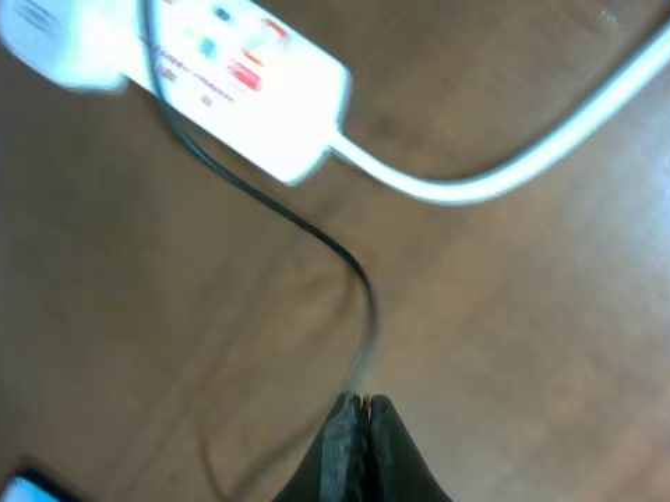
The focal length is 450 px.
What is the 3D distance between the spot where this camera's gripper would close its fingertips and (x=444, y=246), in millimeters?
176

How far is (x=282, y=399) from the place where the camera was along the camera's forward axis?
0.307m

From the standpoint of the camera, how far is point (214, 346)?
12.09 inches

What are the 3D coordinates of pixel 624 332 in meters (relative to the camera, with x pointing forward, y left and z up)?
(0.248, -0.167, -0.047)

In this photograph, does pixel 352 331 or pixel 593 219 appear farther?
pixel 352 331

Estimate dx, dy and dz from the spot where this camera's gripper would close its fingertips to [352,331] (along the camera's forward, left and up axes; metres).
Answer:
(0.189, -0.004, -0.015)

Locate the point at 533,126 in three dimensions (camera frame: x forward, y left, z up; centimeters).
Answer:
(23.1, -10.5, 6.6)

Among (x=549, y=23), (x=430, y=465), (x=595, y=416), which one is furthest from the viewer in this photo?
(x=430, y=465)

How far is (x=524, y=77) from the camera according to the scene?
22.6 centimetres

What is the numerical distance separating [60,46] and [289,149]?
0.113 meters

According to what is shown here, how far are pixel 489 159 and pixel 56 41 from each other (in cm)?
21.7

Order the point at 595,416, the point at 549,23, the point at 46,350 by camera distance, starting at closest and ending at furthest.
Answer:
the point at 549,23, the point at 595,416, the point at 46,350

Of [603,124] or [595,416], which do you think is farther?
[595,416]

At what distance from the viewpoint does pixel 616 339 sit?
250 millimetres

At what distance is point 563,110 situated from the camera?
0.226 m

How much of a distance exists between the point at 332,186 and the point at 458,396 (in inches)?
5.99

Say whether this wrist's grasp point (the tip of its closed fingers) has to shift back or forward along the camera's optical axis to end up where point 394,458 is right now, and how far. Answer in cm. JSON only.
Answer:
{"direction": "back", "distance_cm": 3.0}

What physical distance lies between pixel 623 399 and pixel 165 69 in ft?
1.046

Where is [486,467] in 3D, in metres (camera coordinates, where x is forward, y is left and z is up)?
(0.288, -0.099, -0.142)

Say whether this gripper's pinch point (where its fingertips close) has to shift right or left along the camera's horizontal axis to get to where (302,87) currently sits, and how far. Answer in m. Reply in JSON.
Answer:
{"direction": "left", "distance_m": 0.023}

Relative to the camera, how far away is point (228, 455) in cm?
32.8

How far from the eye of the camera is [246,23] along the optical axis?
22.6 centimetres

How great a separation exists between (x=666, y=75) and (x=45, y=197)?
1.209 feet

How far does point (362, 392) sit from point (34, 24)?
26.0cm

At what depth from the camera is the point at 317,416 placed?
30.5 centimetres

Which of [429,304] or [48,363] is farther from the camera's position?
[48,363]

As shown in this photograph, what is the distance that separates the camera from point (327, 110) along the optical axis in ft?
0.757
